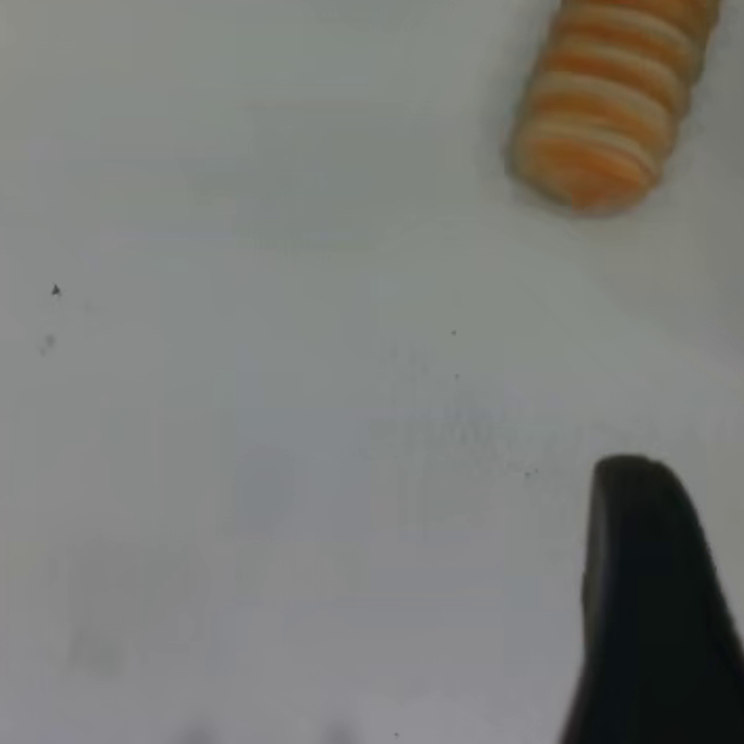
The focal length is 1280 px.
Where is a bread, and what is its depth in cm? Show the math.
Pixel: (618, 83)
Edge pixels: (549, 26), (696, 84)
Span in the image = √((696 − 549)² + (84 − 26)²) = 158 px
True span ≈ 6.4 cm
Depth = focal length × true span / span in the image = 1280 × 6.4 / 158 = 51.8 cm
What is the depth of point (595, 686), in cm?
8.7
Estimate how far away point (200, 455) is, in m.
0.475
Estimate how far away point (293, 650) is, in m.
0.452
